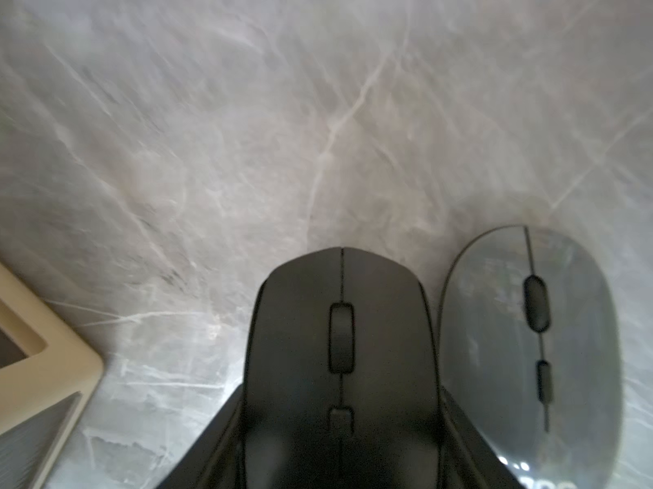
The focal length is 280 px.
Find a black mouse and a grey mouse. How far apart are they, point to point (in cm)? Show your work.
Black mouse: at (340, 413), depth ≈ 7.1 cm
Grey mouse: at (531, 371), depth ≈ 9.2 cm
Difference in the image plane ≈ 6.4 cm
Depth difference = 9.2 - 7.1 = 2.1 cm
Straight-line distance = sqrt(difference in the image plane^2 + depth difference^2) = sqrt(6.4^2 + 2.1^2) = 6.7 cm
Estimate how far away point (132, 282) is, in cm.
15.5
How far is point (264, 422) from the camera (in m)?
0.074
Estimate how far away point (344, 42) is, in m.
0.123
